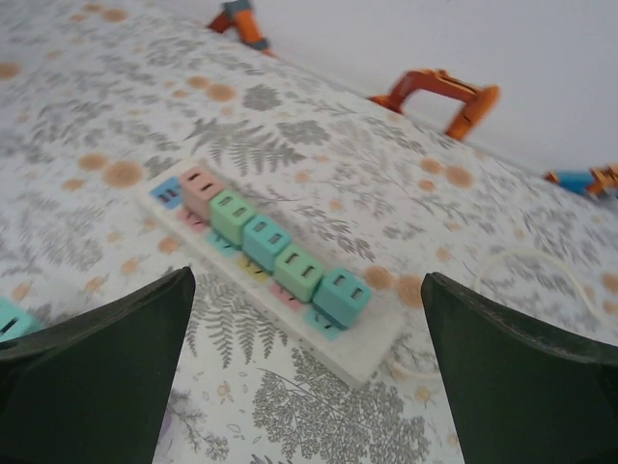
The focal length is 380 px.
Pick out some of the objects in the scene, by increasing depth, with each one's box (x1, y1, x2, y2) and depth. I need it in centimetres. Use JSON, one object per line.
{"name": "teal cube", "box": [0, 297, 42, 342], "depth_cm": 26.7}
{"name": "teal cube", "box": [312, 268, 372, 330], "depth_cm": 31.1}
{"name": "teal cube", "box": [273, 244, 324, 303], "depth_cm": 32.0}
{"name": "white wooden tray", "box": [137, 160, 406, 388], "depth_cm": 33.2}
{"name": "teal cube", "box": [242, 215, 292, 274], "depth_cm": 33.3}
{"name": "teal cube", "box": [210, 189, 256, 247], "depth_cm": 34.4}
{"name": "pink cube", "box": [180, 166, 224, 221], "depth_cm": 35.6}
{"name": "orange clamp", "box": [369, 69, 500, 140], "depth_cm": 54.6}
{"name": "orange clamp", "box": [208, 0, 273, 56], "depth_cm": 63.5}

